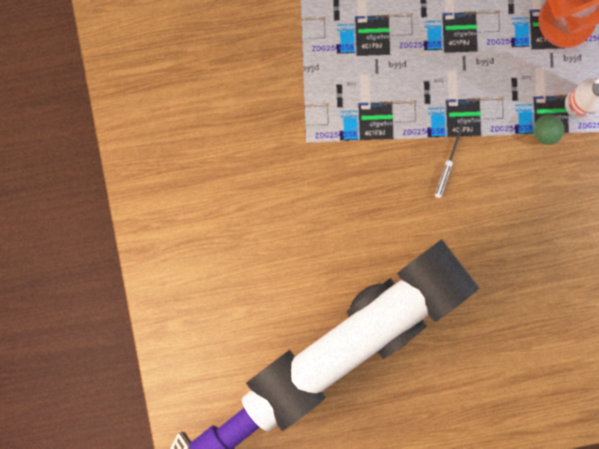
From the lens, the screwdriver is about 3.1 m away.
